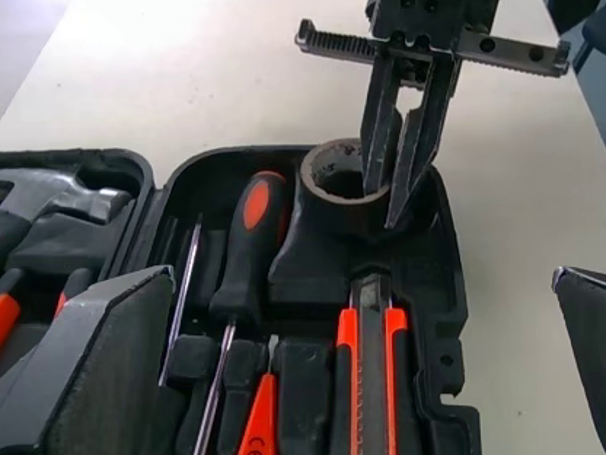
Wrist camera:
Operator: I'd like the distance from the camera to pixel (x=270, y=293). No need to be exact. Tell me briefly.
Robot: Roughly 25cm.
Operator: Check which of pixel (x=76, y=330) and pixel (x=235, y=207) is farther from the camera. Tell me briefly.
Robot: The farther one is pixel (x=235, y=207).
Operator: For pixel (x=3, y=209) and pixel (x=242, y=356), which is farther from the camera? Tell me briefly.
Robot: My answer is pixel (x=3, y=209).
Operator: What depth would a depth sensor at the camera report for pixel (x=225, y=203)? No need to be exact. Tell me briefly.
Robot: 30cm.
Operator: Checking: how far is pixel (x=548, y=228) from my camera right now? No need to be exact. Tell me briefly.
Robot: Around 29cm.
